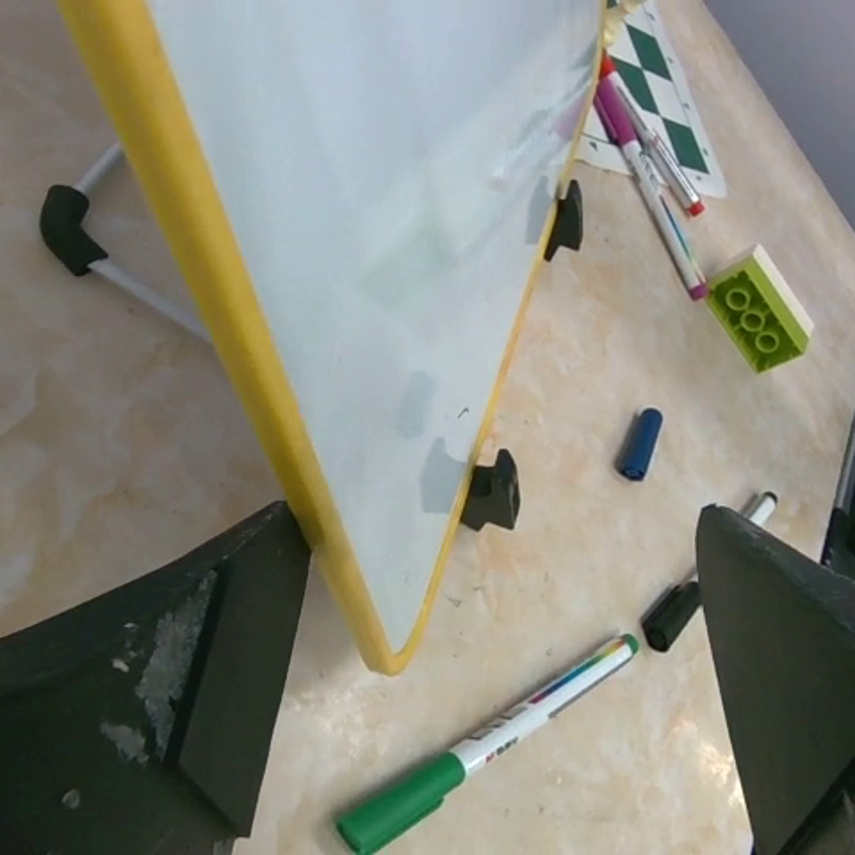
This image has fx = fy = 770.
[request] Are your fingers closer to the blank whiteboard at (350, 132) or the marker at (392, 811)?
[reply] The blank whiteboard.
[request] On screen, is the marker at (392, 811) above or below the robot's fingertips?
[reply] Below.
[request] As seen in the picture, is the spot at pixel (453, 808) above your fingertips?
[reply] No.
